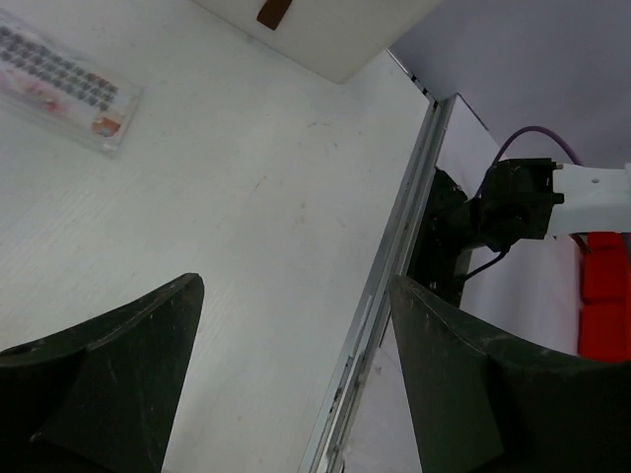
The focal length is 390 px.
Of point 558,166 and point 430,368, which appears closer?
point 430,368

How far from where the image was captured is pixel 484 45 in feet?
1.95

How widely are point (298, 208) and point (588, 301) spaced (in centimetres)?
65.9

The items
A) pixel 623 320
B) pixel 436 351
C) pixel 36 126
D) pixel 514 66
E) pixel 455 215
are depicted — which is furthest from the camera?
pixel 623 320

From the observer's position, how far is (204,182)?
33.4cm

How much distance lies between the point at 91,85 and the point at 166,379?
0.899 feet

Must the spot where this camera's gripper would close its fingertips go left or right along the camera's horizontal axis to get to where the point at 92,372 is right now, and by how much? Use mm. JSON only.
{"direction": "left", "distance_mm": 38}

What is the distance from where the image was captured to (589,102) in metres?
0.60

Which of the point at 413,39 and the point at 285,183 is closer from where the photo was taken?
the point at 285,183

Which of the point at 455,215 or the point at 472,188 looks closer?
the point at 455,215

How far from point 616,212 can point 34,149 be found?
0.50 m

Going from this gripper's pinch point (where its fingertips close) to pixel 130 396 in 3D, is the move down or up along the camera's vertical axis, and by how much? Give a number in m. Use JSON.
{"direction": "down", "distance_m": 0.021}

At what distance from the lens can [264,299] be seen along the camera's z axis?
33.8cm

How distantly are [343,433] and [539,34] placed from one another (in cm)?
59.9

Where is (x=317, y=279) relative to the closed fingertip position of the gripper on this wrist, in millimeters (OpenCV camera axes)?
(15, 21, 231)

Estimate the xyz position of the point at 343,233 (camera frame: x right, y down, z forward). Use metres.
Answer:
(0.038, -0.008, 0.419)

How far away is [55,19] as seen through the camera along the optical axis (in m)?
0.29

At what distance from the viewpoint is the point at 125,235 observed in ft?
0.93

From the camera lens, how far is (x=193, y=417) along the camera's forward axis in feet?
0.91

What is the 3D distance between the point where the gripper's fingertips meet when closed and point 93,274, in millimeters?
182

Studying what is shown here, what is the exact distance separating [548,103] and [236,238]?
580 mm

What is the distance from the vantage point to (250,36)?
1.357 ft

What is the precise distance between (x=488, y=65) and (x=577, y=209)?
0.34 m

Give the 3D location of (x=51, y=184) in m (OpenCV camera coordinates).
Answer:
(-0.176, -0.038, 0.263)

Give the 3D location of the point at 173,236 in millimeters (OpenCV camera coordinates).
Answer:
(-106, -3, 304)

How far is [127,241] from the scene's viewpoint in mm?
283

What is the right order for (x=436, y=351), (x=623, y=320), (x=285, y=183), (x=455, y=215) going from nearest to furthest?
(x=436, y=351)
(x=285, y=183)
(x=455, y=215)
(x=623, y=320)
